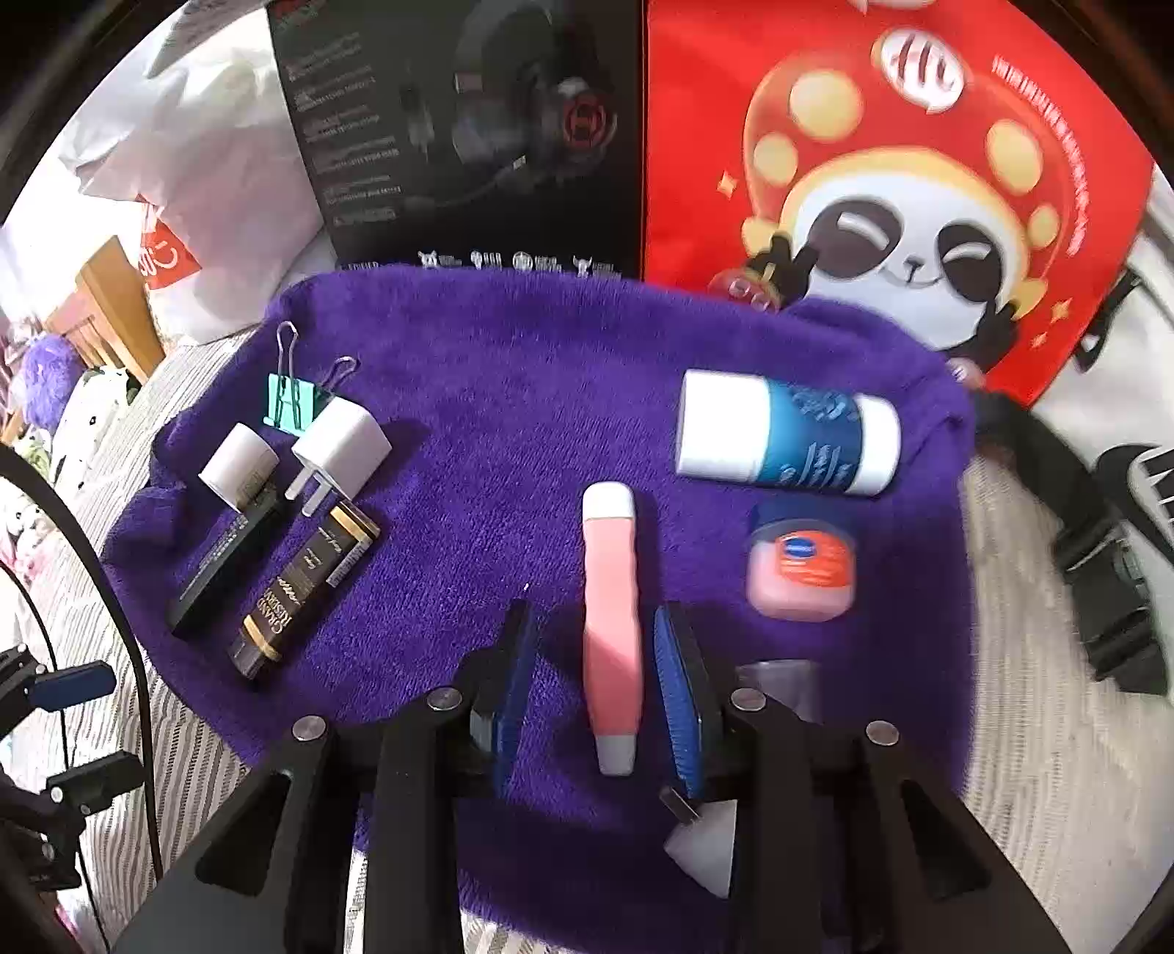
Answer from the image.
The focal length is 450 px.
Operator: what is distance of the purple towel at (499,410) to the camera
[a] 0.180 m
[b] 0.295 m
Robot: a
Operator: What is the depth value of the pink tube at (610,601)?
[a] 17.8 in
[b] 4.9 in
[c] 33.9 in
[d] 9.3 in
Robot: b
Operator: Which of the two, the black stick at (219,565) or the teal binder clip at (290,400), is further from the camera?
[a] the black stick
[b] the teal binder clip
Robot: b
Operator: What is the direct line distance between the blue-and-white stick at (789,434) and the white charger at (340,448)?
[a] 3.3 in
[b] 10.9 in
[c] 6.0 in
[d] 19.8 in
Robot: c
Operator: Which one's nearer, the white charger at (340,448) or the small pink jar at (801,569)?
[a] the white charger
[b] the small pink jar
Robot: b
